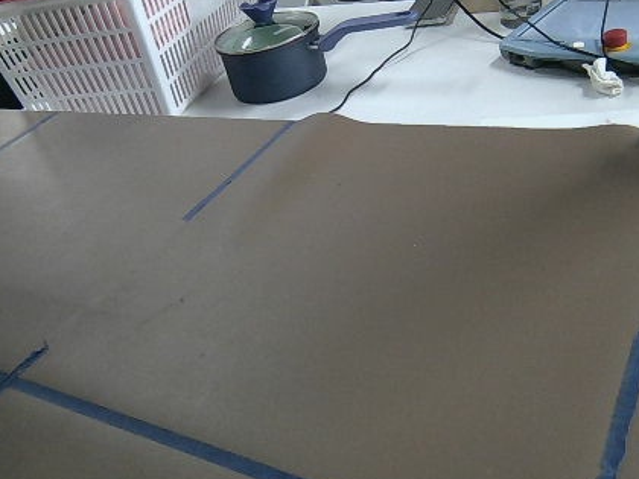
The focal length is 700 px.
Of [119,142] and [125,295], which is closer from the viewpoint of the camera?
[125,295]

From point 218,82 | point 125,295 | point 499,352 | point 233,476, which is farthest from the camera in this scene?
point 218,82

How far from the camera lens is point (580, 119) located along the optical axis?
0.831 metres

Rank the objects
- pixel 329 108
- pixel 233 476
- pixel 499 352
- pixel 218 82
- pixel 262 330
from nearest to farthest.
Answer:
pixel 233 476
pixel 499 352
pixel 262 330
pixel 329 108
pixel 218 82

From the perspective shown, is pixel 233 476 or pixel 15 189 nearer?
pixel 233 476

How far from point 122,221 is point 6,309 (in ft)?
0.443

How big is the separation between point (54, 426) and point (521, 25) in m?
0.928

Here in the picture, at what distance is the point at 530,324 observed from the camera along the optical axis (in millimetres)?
435

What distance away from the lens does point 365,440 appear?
39.2cm

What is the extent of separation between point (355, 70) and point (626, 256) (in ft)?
2.409

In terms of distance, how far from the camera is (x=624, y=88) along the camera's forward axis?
86.2 cm

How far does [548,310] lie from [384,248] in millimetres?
142

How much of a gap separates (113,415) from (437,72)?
0.756 m

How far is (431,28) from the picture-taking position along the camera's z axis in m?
1.204

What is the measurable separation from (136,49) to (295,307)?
0.675m

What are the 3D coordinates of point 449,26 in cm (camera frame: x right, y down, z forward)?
(22.0, -36.0, 118.9)

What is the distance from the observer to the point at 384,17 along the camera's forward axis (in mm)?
1013

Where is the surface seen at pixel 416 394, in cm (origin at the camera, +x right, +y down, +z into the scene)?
(5.7, 9.1, 41.1)

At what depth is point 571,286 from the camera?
1.491ft

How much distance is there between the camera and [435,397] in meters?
0.406

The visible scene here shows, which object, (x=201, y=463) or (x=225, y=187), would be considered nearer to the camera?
(x=201, y=463)

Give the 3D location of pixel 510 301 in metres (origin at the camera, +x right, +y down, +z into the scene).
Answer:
(0.124, 0.041, 0.456)

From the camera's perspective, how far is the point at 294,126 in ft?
2.510
